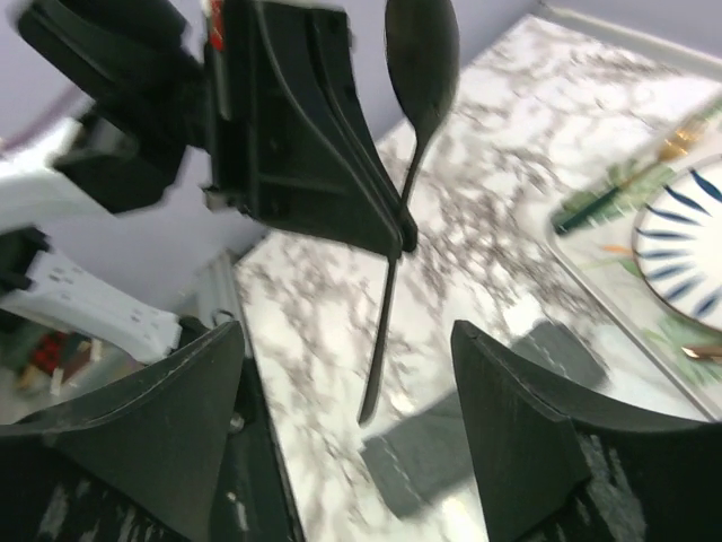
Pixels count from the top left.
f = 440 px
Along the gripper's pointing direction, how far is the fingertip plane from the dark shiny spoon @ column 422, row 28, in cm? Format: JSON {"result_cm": 7.6}
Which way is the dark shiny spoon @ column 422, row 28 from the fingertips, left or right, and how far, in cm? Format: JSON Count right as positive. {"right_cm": 2.6}
